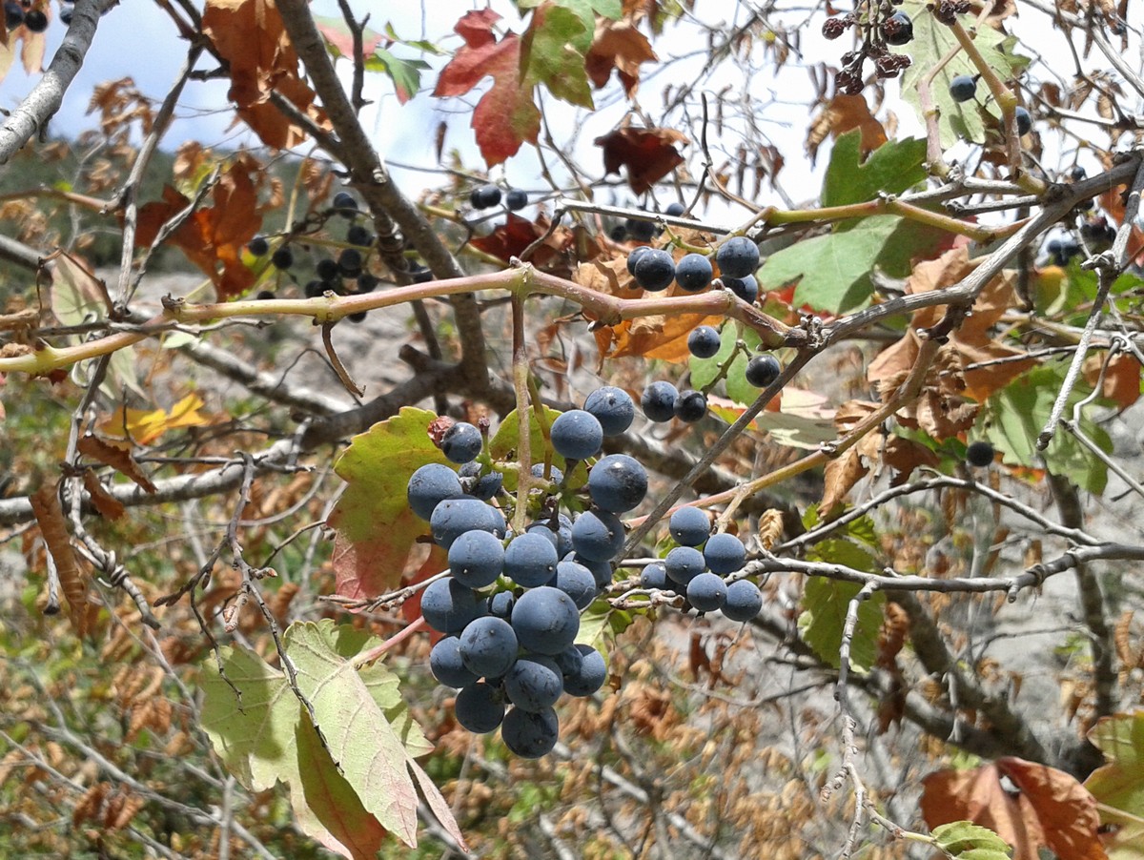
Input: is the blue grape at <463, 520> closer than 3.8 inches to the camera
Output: no
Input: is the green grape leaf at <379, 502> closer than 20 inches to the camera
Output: yes
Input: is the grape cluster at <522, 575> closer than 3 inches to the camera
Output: no
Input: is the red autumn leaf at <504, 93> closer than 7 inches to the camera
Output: no
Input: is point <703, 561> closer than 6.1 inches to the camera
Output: no
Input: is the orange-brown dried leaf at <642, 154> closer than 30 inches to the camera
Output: yes
